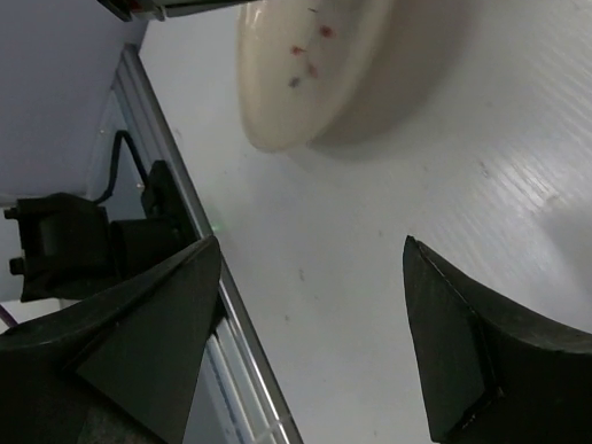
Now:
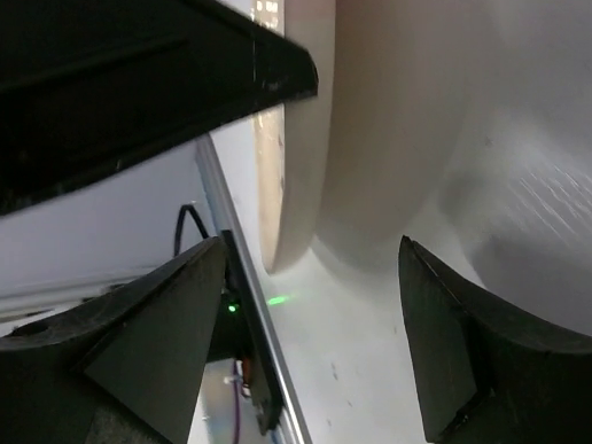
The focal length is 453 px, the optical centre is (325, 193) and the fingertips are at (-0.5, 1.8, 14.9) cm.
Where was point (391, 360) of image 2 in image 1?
[372, 263]
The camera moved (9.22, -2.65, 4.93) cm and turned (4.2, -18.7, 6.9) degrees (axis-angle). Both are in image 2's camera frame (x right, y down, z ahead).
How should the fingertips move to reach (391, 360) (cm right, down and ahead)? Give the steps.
In image 1: (372, 263)
Lens distortion: small
With the camera's turn undone = (372, 263) rotated by (-4.2, 18.7, -6.9) degrees = (546, 290)
Disparity in x = 546 - 391 = 155 px
Pixels from centre = 546 - 325 = 221 px
Depth = (focal length * move right - pixels from centre * move ahead) / disparity = (453 * 9.22 - 221 * 4.93) / 155 = (4176.66 - 1089.53) / 155 = 3087.13 / 155 = 19.9 cm
Right of the camera = (x - centre x) * depth / focal length = (391 - 325) * 19.9 / 453 = 2.9 cm
Down from the camera = (y - centre y) * depth / focal length = (360 - 193) * 19.9 / 453 = 7.3 cm
Offset = (right, down, depth) - fingertips = (2.9, 7.3, 19.9) - (-0.5, 1.8, 14.9) = (3.4, 5.5, 5.0) cm
Between the fingers? no
